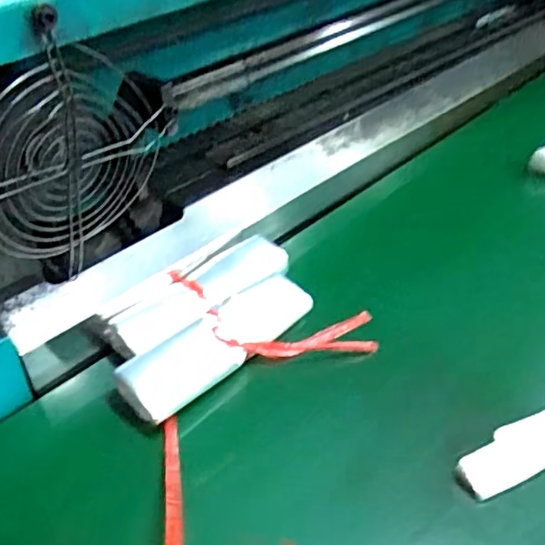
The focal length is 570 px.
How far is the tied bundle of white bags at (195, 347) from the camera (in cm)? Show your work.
Opposite edges: (115, 385), (286, 276)
Physical size ≈ 20.7 cm
Apparent size = √((286 − 115)² + (385 − 276)²) = 203 px
Depth = focal length × physical size / apparent size = 570 × 20.7 / 203 = 58.1 cm
